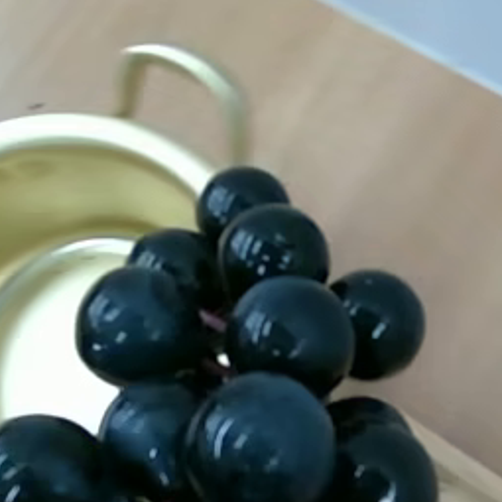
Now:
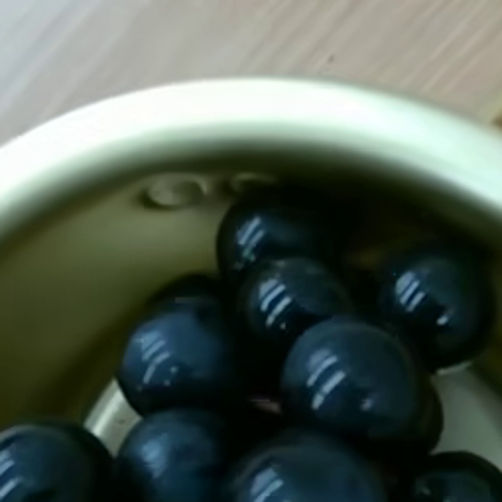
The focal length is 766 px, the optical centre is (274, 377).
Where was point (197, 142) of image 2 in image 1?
[0, 144]
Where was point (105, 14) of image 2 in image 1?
out of view
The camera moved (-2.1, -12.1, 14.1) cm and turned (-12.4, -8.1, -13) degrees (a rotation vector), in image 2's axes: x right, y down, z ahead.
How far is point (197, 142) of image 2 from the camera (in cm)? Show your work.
Match in image 1: (0, 144)
Lens distortion: small
With the camera's turn undone = (0, 144) rotated by (12.4, 8.1, 13) degrees = (177, -89)
Parallax in y = -89 - 142 = -231 px
Pixels from centre = -89 - 377 = -466 px
Depth = (focal length * move down - pixels from centre * move ahead) / parallax = (766 * (-12.1) - (-466) * 14.1) / (-231) = (-9268.6 - (-6570.6)) / (-231) = -2698 / (-231) = 11.7 cm
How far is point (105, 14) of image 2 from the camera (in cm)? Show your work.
Match in image 1: out of view, so can't triangulate
Depth by eye ≈ 19.7 cm
